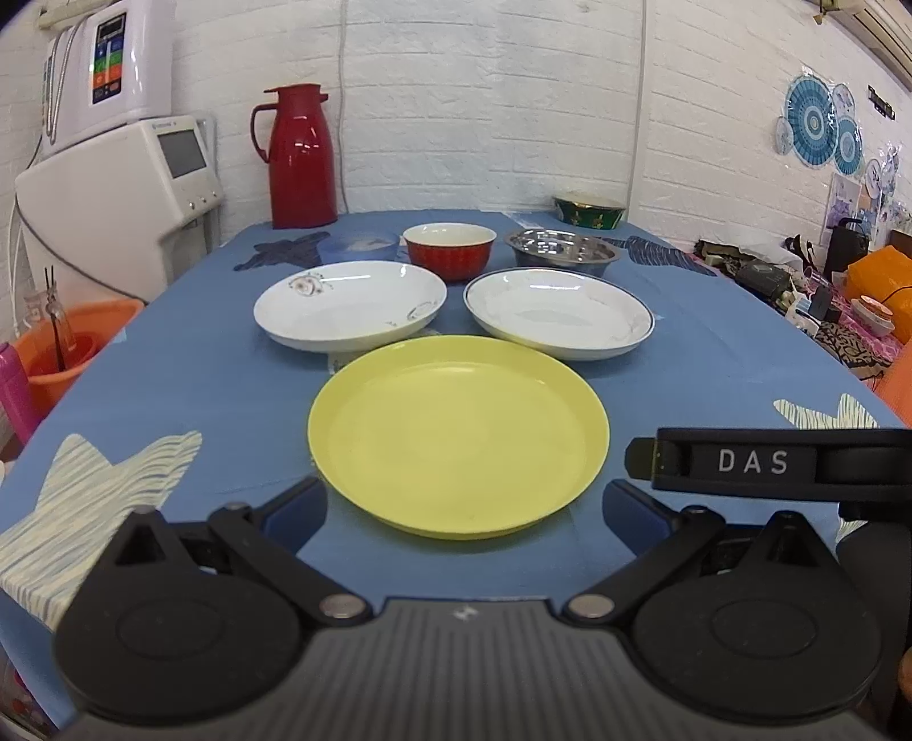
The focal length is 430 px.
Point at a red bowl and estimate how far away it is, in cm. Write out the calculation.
Pixel: (451, 251)
Edge pixels: (408, 252), (490, 252)
Size in pixels = 490 - 408 = 82 px
Actual size ≈ 9.0 cm
Distance from the camera = focal length · actual size / size in pixels = 430 · 9.0 / 82 = 47.2 cm
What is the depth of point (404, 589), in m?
0.175
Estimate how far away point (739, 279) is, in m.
0.817
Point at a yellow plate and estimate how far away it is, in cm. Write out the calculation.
Pixel: (454, 438)
Edge pixels: (308, 437), (608, 437)
Size in pixels = 608 - 308 = 300 px
Actual size ≈ 17.7 cm
Distance from the camera = focal length · actual size / size in pixels = 430 · 17.7 / 300 = 25.4 cm
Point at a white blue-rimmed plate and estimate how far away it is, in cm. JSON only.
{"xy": [565, 314], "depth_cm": 41.2}
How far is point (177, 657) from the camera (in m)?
0.039
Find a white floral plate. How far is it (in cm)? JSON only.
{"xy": [362, 304], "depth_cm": 41.6}
